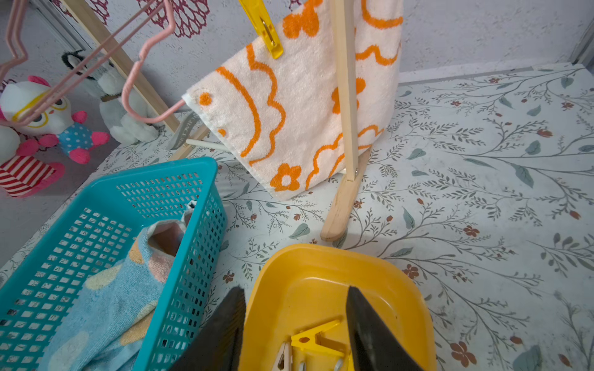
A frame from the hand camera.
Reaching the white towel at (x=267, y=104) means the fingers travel 3.2 cm to the left, 5.7 cm up and 17.2 cm forward.
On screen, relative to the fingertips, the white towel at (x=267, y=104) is higher.
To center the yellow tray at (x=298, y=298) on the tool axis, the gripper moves 0.3 cm to the right and 15.0 cm down.
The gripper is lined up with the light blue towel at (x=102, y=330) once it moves 20.4 cm to the left and 14.1 cm down.
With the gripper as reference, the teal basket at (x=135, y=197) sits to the left.
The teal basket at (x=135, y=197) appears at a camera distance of 37.3 cm.
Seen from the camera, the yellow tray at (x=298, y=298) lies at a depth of 26.0 cm.
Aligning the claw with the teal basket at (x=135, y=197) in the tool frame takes 29.1 cm to the left and 10.3 cm down.
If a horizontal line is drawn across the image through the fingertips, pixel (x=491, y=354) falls below it.
